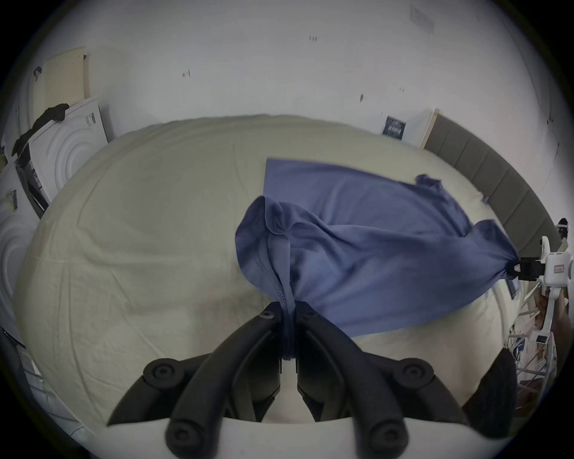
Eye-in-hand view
**Question:** Say the depth of point x=386, y=310. (in inches)
**Answer:** about 6.8 inches

**Question:** Depth estimate for point x=223, y=294, please. (in inches)
**Answer:** about 6.8 inches

**Question:** In this picture, how far from the camera is point x=343, y=186, in inches?
**Answer:** about 12.5 inches

**Question:** What is the distance between point x=386, y=310 and point x=343, y=186, measured point to point, in inches?
**Answer:** about 9.3 inches

**Question:** Work out how far point x=310, y=142 is from the camera's viewpoint. (in inches)
**Answer:** about 18.7 inches

